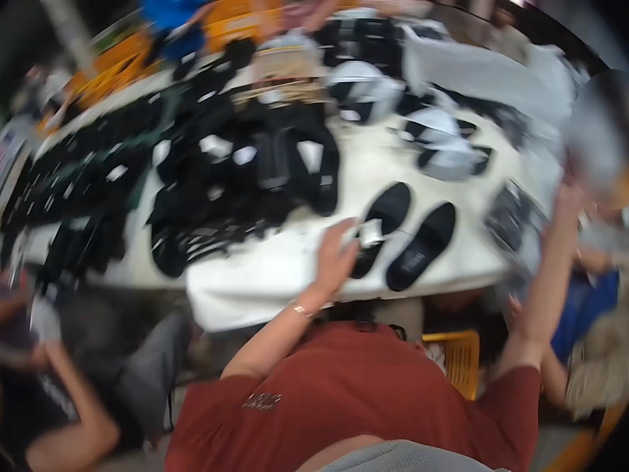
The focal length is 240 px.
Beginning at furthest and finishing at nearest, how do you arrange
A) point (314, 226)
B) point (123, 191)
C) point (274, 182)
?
point (123, 191) → point (314, 226) → point (274, 182)

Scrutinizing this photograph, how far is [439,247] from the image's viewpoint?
1.715 feet

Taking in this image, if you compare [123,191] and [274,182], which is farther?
[123,191]

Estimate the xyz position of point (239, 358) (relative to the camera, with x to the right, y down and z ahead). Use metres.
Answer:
(-0.131, 0.221, 0.379)

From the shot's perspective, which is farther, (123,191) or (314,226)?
(123,191)

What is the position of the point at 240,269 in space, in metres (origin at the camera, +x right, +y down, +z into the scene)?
(-0.164, 0.074, 0.517)

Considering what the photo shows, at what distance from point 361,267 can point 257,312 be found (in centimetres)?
25.2

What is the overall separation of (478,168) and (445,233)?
0.849 ft

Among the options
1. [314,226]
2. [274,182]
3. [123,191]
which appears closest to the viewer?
[274,182]

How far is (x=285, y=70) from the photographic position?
0.731 metres

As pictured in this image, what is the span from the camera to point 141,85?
42.04 inches

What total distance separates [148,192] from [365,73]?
2.536 feet

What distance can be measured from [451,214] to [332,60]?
83.1cm

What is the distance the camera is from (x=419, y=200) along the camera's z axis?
0.581 metres

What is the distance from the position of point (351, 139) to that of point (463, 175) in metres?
0.343

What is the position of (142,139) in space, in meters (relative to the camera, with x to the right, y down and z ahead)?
(-0.724, -0.412, 0.776)

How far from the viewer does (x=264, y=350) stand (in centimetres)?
39.0

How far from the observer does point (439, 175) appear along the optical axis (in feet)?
1.992

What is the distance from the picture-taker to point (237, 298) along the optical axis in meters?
0.502

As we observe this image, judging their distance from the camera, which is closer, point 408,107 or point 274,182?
point 274,182

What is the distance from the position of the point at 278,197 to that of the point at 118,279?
60.5 cm

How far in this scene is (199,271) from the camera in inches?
20.13

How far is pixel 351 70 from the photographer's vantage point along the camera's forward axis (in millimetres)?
620
